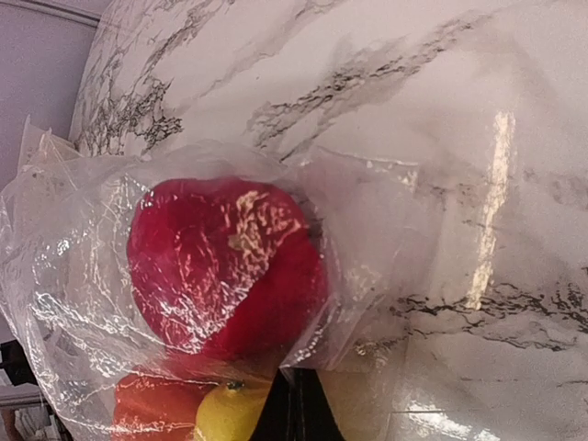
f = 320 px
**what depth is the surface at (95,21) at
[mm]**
Somewhere near 585 mm.

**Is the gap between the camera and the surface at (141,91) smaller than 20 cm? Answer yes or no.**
No

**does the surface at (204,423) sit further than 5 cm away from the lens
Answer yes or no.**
Yes

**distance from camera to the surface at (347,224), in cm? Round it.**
I'd say 12 cm.

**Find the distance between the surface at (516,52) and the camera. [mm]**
80 mm.

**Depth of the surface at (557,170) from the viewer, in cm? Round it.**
Somewhere near 7 cm.

